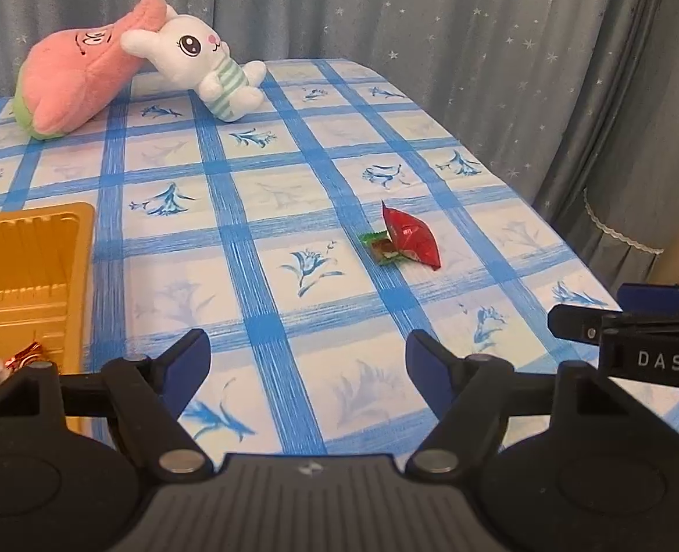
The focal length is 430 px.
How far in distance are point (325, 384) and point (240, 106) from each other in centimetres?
36.0

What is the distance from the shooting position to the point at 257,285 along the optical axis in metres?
0.351

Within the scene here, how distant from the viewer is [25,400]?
0.245ft

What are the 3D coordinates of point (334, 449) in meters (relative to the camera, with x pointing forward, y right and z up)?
(0.266, -0.002, -0.112)

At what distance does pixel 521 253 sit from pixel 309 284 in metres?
0.224

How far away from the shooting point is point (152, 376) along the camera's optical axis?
0.101 meters

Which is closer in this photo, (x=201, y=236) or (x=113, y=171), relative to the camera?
(x=201, y=236)

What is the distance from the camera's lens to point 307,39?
0.753m

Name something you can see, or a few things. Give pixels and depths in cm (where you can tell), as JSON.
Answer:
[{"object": "desk", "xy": [262, 188], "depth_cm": 43.6}, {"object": "white plush rabbit", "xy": [204, 60], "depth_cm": 44.8}, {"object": "pink plush toy", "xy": [79, 81], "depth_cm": 40.2}, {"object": "shiny red-gold wrapped sweet", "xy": [25, 357]}]

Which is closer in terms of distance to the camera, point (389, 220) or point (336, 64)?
point (389, 220)

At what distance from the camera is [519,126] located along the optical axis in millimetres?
1094

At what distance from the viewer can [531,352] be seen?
337mm

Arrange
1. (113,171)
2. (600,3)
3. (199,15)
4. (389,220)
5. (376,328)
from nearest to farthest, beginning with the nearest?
(376,328) → (389,220) → (113,171) → (199,15) → (600,3)

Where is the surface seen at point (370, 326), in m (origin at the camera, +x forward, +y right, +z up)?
(0.339, 0.024, -0.040)

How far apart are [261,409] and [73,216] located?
203 millimetres

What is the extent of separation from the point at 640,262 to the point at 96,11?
1.632m

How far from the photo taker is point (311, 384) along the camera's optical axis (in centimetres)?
29.7

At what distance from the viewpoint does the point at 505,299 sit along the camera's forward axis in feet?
1.232
